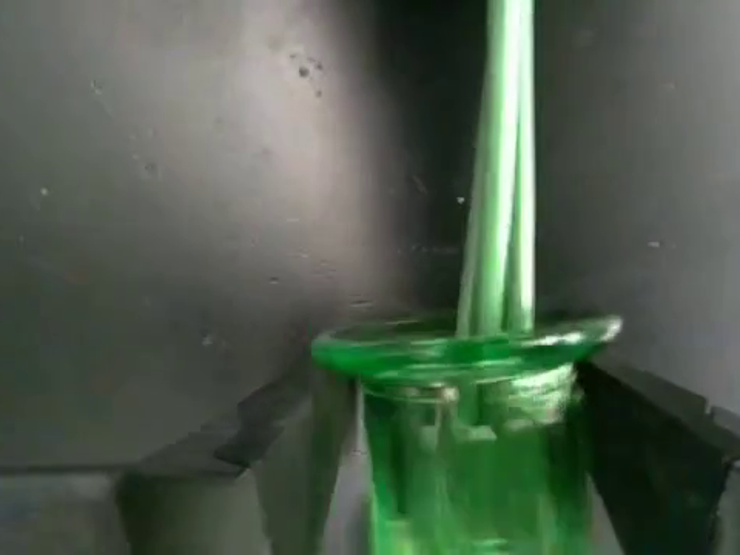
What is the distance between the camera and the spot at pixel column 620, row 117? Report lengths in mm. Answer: Approximately 101 mm.
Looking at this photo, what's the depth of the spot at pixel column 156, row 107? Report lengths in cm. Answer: The depth is 11 cm.
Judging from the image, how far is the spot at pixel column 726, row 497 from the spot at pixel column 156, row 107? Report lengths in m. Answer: My estimate is 0.12 m.
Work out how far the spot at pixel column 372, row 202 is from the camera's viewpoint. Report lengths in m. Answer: 0.11 m from the camera.
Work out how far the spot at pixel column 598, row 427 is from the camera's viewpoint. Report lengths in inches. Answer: It's 3 in away.
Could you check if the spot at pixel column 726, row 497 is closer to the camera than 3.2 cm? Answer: No.
